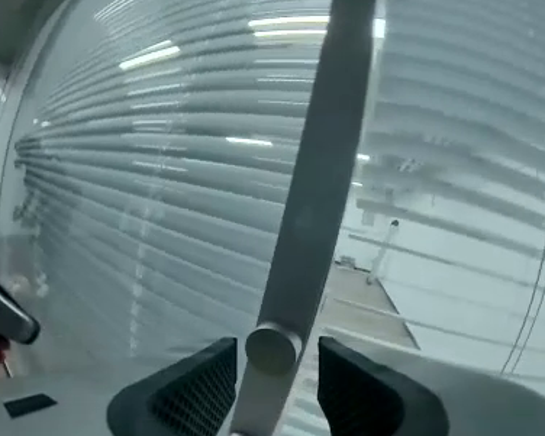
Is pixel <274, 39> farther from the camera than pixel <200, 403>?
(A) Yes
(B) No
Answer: A
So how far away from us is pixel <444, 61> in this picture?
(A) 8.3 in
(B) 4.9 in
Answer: B
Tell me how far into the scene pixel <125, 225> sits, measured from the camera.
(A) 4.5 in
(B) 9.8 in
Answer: B
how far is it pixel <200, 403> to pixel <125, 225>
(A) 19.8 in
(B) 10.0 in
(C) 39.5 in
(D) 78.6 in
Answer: B
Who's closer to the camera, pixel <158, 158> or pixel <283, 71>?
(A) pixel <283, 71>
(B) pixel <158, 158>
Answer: A
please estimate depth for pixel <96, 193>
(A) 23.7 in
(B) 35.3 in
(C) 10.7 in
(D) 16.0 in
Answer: C
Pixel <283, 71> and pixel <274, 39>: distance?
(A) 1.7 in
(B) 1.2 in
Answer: A
